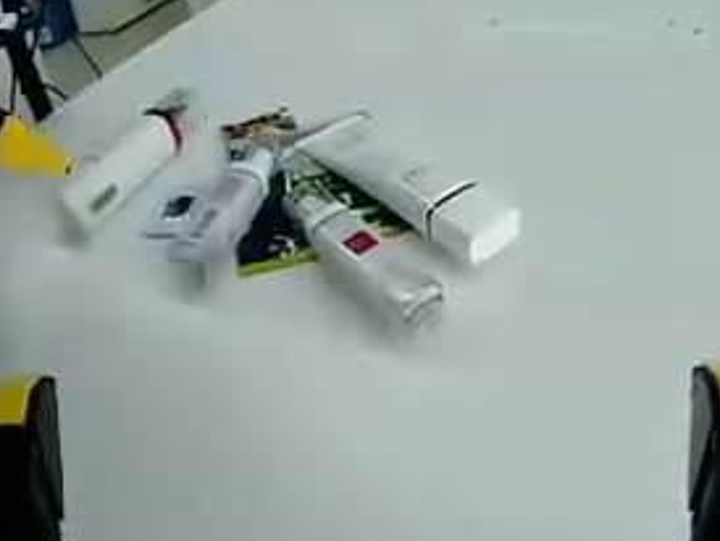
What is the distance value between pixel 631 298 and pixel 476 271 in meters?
0.087

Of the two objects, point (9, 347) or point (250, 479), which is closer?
point (250, 479)

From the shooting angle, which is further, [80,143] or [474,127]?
[80,143]

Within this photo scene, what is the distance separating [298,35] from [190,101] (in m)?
0.218

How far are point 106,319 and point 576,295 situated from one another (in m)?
0.274

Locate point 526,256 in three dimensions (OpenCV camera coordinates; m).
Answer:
(0.093, -0.006, 0.303)

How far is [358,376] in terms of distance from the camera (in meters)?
0.268

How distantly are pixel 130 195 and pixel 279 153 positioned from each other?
0.128 m

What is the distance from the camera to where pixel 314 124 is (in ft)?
1.475

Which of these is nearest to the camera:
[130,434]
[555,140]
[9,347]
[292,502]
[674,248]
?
[292,502]

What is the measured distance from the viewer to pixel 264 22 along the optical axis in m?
0.683

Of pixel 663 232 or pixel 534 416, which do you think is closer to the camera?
pixel 534 416

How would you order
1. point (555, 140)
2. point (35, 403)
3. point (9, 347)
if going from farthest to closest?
1. point (555, 140)
2. point (9, 347)
3. point (35, 403)

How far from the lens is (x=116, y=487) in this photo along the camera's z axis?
23.6 cm

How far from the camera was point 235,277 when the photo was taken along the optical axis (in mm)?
334

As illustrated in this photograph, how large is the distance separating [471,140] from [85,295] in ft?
0.973

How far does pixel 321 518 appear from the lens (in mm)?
217

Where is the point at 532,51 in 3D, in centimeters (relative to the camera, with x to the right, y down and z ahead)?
(16.9, -20.7, 48.7)

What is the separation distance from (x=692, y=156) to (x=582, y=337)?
7.08 inches

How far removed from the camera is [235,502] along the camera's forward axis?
0.227m

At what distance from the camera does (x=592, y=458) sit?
0.211 meters

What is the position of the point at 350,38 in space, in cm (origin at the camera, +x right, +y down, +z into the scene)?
(-1.1, -26.2, 58.7)

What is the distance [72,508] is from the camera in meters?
0.228
